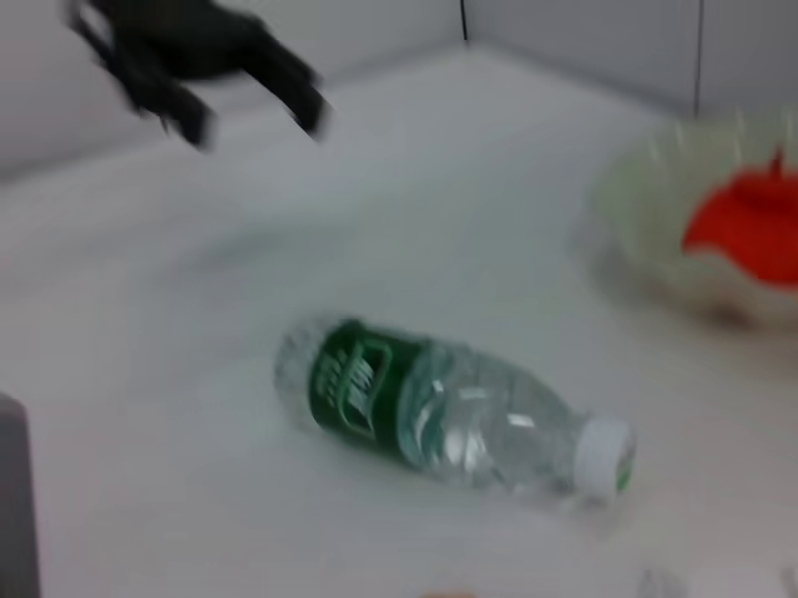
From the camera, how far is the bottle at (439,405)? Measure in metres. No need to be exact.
It's roughly 0.34 metres from the lens.
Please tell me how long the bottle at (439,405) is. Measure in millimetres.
Best guess, 184 millimetres.
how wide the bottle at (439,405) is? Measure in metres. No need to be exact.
Somewhere near 0.06 metres.
